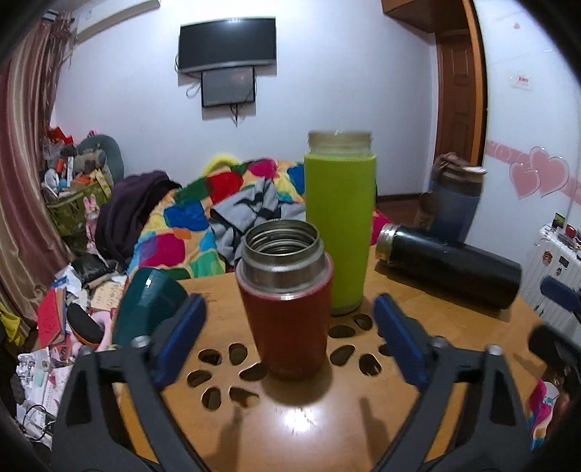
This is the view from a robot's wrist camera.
For this photo, is the red cup or the spot at x=113, y=136 closer to the camera?
The red cup.
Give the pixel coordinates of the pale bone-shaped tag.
I can't spot any pale bone-shaped tag.
Which is nearer in depth, the spot at x=265, y=329 or the tall green bottle?
The spot at x=265, y=329.
Where in the image do you see the teal cup, and how far from the camera (in centimetres)?
x=149, y=301, 17.0 centimeters
